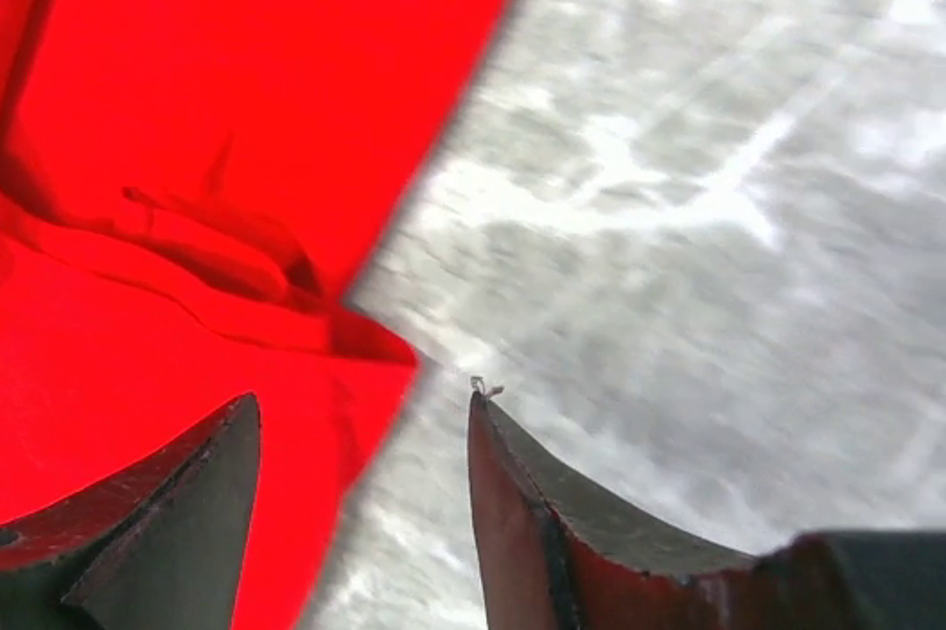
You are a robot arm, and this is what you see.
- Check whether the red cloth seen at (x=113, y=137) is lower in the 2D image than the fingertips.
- no
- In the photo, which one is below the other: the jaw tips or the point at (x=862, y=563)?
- the point at (x=862, y=563)
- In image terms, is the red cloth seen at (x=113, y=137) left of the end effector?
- yes
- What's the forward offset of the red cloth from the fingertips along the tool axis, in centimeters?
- 8.8 centimeters
